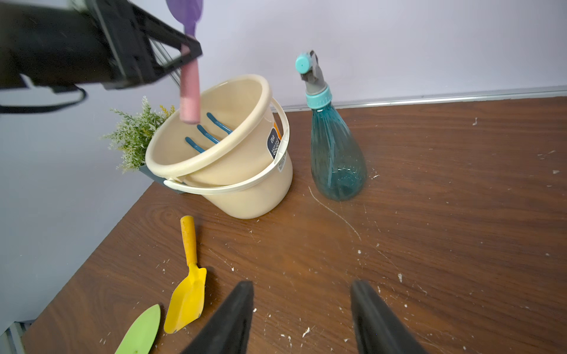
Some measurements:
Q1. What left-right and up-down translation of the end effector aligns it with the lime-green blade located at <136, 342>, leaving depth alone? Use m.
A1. 0.260 to the left, 0.284 down

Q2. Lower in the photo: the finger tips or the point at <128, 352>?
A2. the point at <128, 352>

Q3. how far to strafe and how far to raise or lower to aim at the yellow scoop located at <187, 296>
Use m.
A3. 0.183 to the left, 0.235 down

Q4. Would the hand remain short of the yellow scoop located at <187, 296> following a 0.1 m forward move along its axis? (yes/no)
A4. yes

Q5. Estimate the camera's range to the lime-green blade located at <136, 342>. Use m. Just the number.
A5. 0.326

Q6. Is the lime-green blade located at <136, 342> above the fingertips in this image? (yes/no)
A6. no

